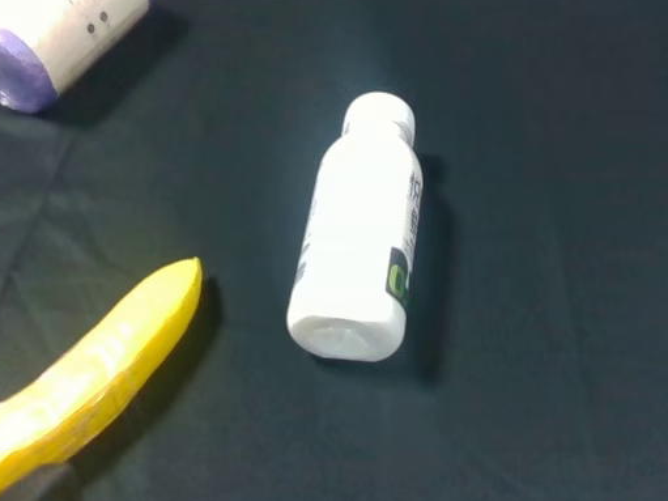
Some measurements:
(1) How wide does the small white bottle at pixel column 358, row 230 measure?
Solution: About 5.8 centimetres.
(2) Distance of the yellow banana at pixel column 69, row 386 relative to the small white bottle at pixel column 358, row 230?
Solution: About 15.3 centimetres.
